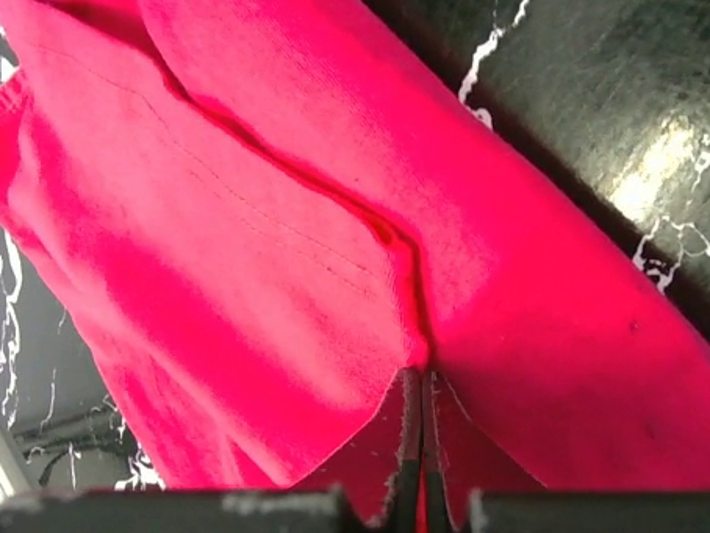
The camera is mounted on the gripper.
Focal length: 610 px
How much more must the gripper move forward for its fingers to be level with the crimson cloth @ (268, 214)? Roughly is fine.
0.04 meters.
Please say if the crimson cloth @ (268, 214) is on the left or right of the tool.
Left.
